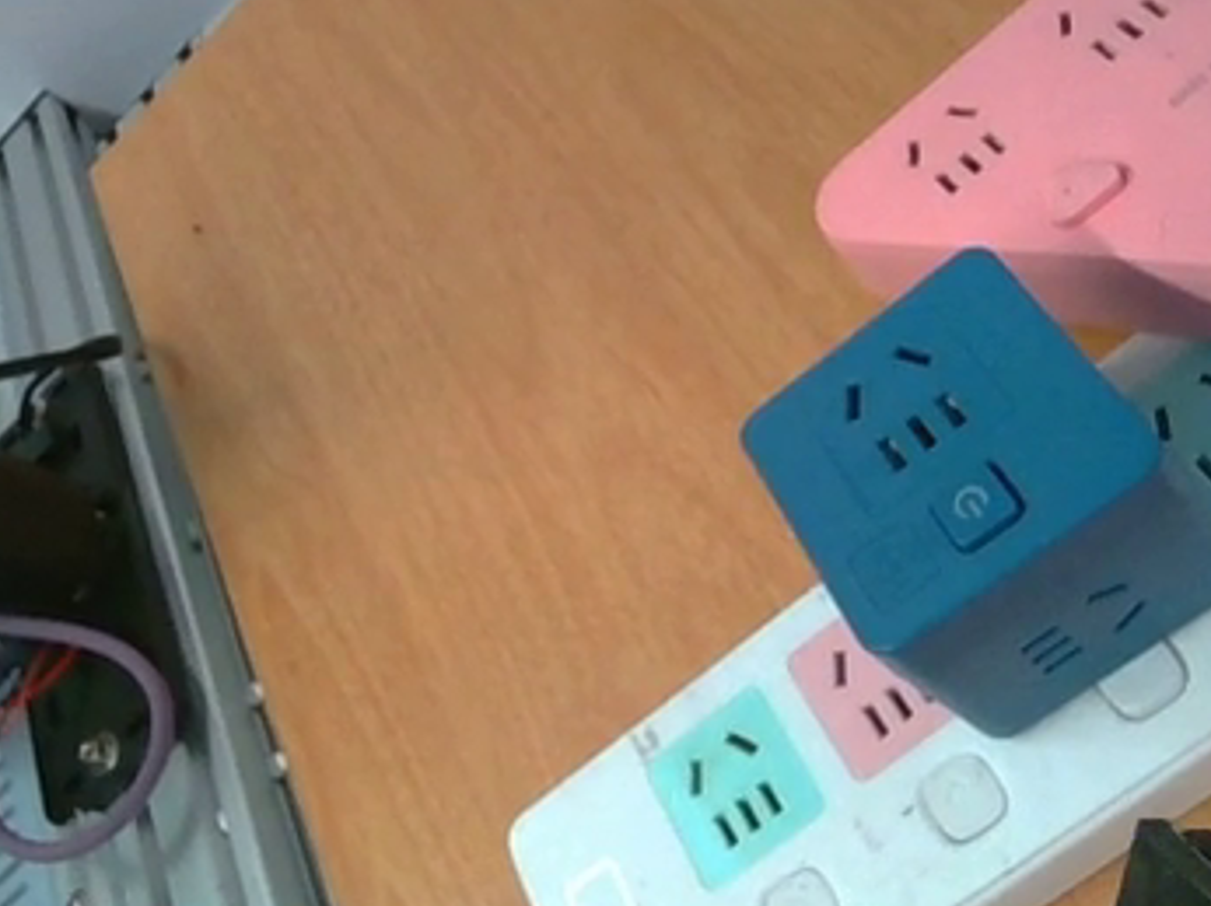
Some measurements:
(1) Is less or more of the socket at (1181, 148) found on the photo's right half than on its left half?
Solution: More
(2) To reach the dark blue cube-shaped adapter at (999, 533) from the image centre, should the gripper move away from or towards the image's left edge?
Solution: Away from
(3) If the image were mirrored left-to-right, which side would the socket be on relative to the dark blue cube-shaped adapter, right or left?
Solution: Left
